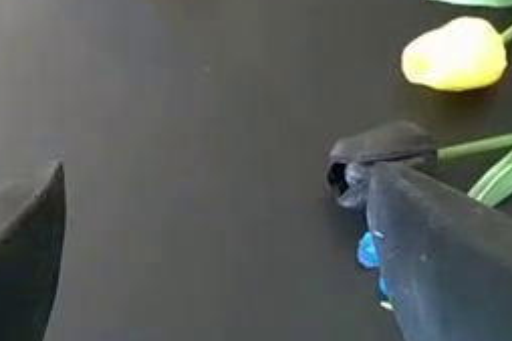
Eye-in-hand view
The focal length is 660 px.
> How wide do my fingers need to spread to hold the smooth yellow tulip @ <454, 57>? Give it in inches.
1.7 in
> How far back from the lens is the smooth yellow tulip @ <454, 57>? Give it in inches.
11.3 in
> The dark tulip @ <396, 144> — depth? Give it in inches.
10.4 in
